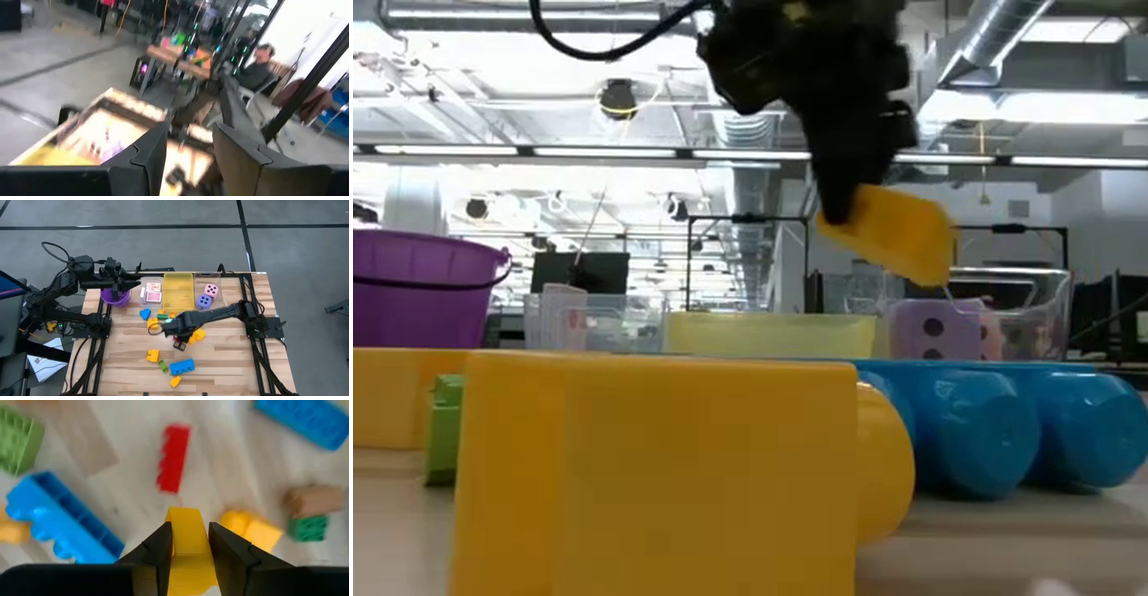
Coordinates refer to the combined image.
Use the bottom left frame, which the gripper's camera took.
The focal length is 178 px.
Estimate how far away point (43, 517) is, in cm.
18.8
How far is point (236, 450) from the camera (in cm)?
19.0
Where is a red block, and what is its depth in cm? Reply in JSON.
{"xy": [174, 457], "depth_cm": 16.4}
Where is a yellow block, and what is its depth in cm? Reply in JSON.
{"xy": [187, 542], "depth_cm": 9.1}
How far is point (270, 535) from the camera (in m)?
0.188
